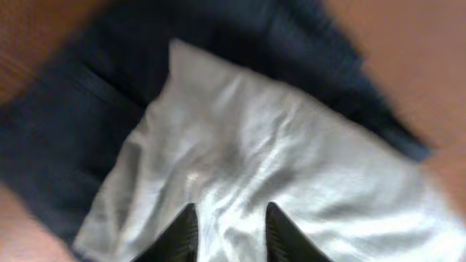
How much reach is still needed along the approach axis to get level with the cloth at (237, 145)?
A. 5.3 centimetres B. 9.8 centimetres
B
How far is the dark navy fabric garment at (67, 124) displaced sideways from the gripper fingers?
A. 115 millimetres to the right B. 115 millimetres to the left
B
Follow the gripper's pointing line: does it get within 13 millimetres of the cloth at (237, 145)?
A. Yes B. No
B
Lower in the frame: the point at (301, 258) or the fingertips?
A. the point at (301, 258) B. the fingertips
A
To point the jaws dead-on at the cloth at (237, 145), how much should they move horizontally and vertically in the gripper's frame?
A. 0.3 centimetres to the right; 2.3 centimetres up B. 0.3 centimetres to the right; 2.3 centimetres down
B
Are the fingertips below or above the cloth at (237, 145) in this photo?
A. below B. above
A
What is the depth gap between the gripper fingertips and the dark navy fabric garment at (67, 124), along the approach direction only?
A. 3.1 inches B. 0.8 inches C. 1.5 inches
A
